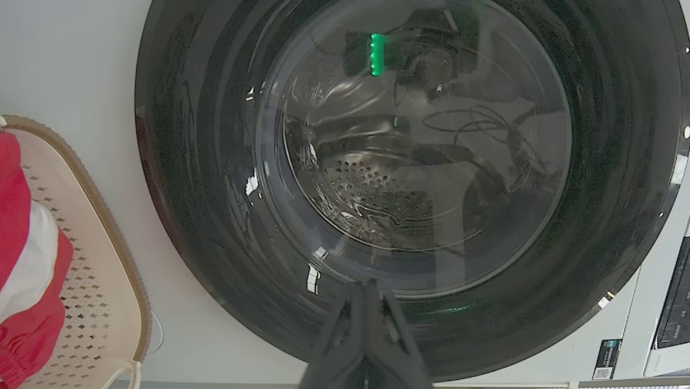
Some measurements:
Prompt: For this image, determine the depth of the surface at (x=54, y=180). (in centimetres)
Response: 39.3

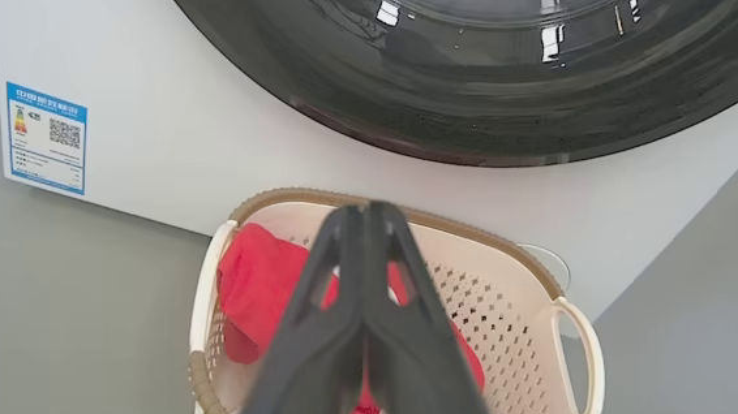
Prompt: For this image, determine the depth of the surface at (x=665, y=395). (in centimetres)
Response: 65.6

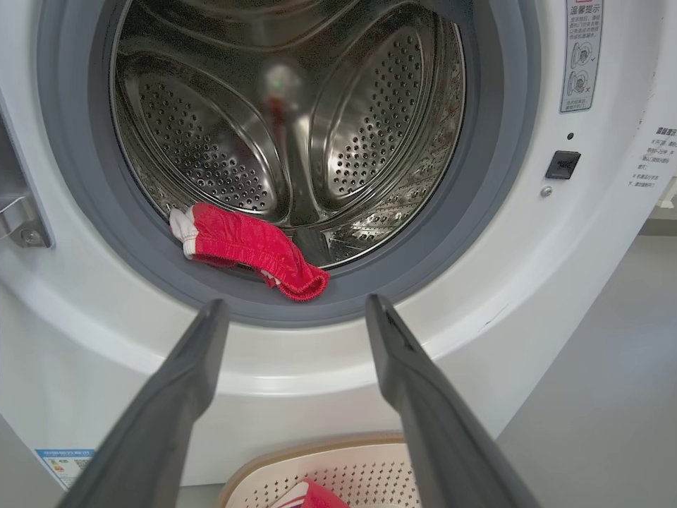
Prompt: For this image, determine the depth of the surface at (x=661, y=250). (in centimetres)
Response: 117.2

